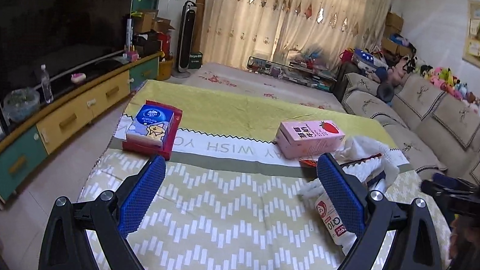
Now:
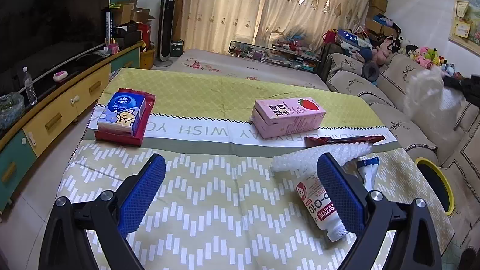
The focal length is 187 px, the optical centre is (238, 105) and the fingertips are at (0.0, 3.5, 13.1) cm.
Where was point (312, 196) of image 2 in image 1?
[331, 213]
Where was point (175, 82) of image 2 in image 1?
[201, 98]
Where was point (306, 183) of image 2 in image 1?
[327, 202]
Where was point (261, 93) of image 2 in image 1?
[284, 114]
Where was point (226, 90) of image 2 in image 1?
[250, 110]
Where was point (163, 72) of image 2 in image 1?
[189, 87]
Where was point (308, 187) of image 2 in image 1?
[328, 205]
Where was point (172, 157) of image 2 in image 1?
[200, 172]
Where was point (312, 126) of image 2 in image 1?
[331, 148]
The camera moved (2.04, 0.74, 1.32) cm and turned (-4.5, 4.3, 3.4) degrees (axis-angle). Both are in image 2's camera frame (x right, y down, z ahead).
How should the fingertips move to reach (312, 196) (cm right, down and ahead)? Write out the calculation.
Match in image 1: (331, 213)
Lens distortion: too large to triangulate
Estimated depth ≈ 16.3 cm
Right of the camera ≈ 7.4 cm
Down from the camera ≈ 9.2 cm
Offset = (right, down, depth) - fingertips = (7.4, 9.2, 16.3) - (0.0, 3.5, 13.1) = (7.4, 5.7, 3.2) cm
Between the fingers? no
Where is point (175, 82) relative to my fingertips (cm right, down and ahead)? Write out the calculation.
Match in image 1: (201, 98)
Lens distortion: too large to triangulate
Estimated depth ≈ 32.8 cm
Right of the camera ≈ -11.7 cm
Down from the camera ≈ -4.2 cm
Offset = (right, down, depth) - fingertips = (-11.7, -4.2, 32.8) - (0.0, 3.5, 13.1) = (-11.7, -7.7, 19.7) cm
Between the fingers? no
